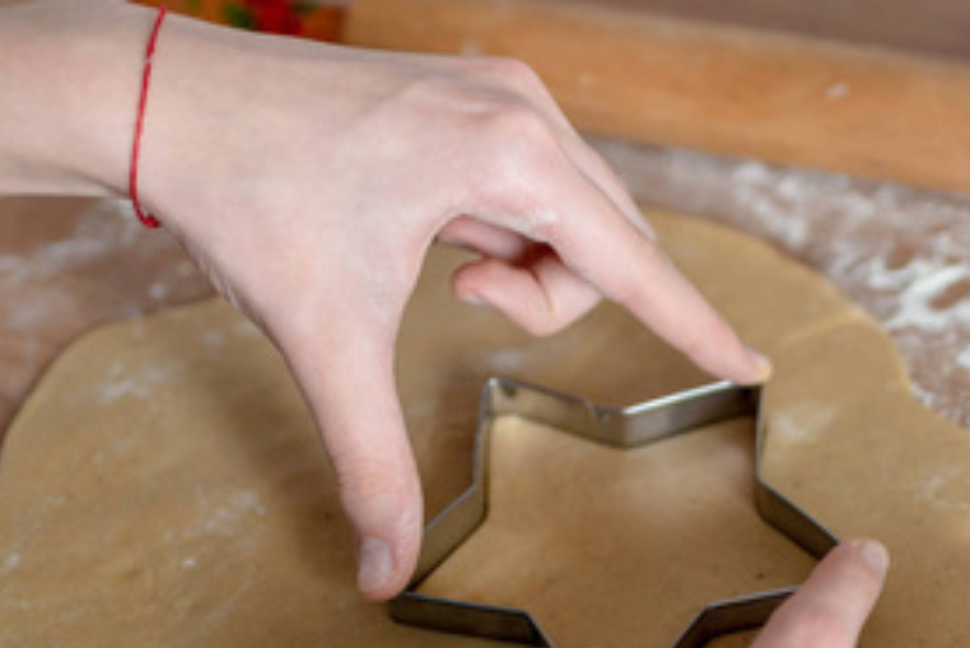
Please compute the straight-line distance between the surface at x=821, y=425 and the metal cookie cutter near x=614, y=436. (in m) Leave out the unit.
0.045
Please compute the straight-line distance between the surface at x=236, y=397 and the surface at x=635, y=85. (in m) Leave out the unit.
0.135
Does the surface at x=635, y=85 appear deeper in the image than the metal cookie cutter near x=614, y=436? Return a boolean.
True
Say the depth of the surface at x=33, y=260. (in m) Leave out the unit.
0.548
Estimate the camera's range to the surface at x=236, y=397. (in m) Leave out the unit.
0.500
I want to know how far the surface at x=821, y=425 is from the camera. (in m) Leave out the unit.
0.481
